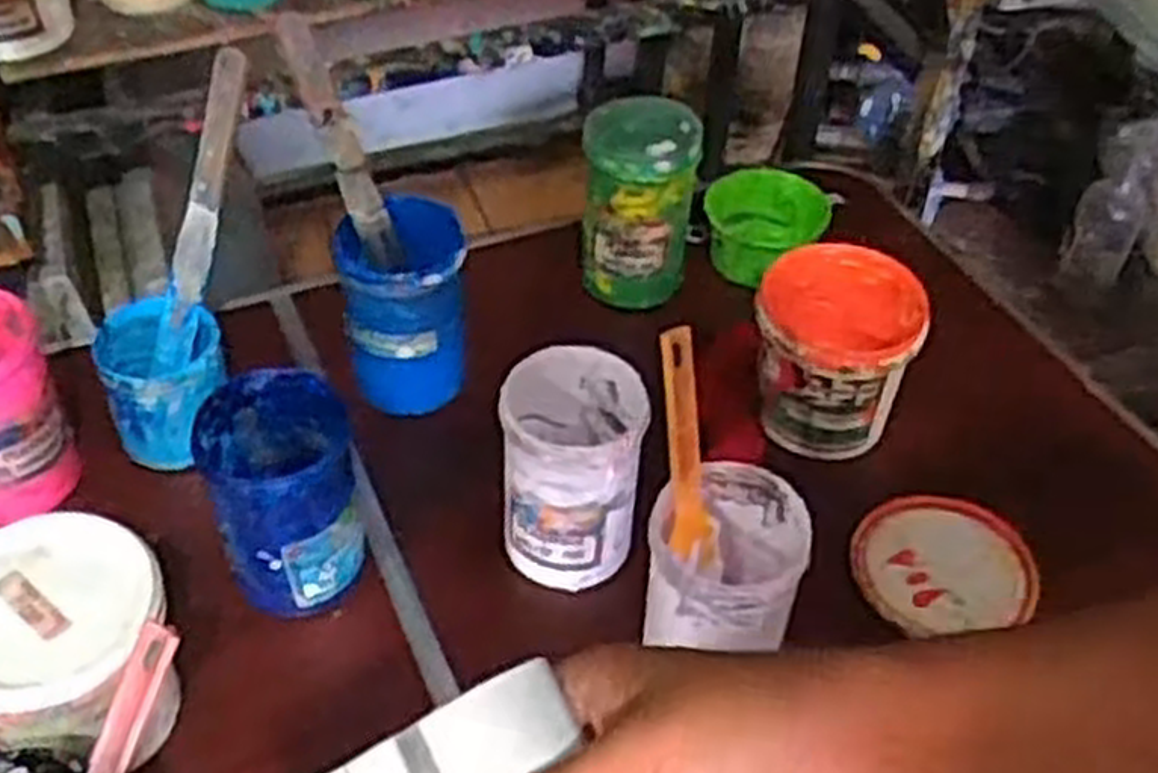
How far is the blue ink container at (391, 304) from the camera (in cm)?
94.7
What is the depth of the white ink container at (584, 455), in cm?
84.8
